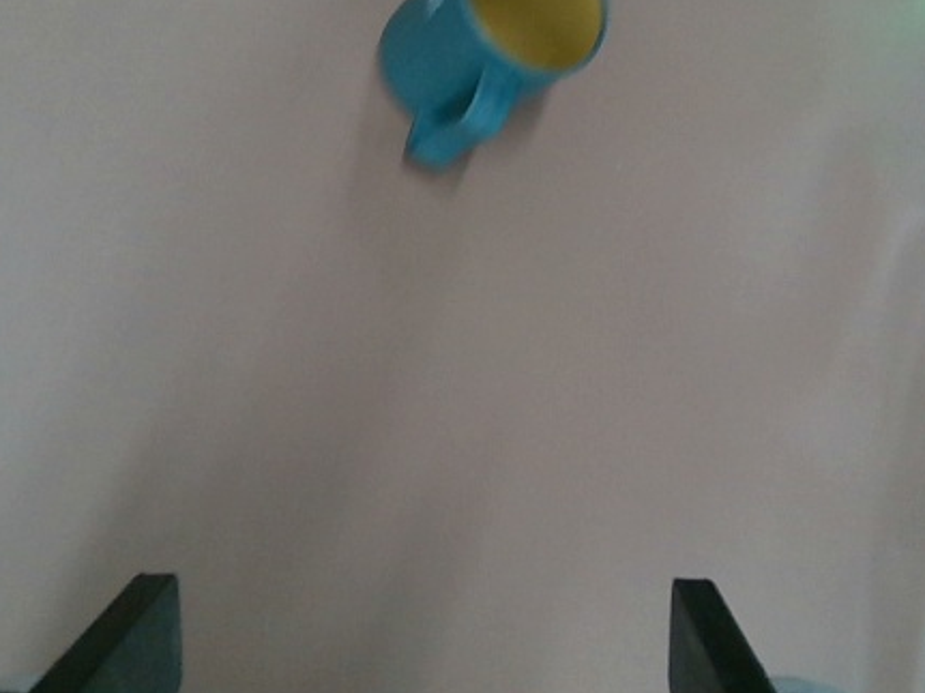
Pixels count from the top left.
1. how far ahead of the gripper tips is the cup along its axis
Around 0.224 metres.
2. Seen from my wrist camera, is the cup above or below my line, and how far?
0.144 metres up.
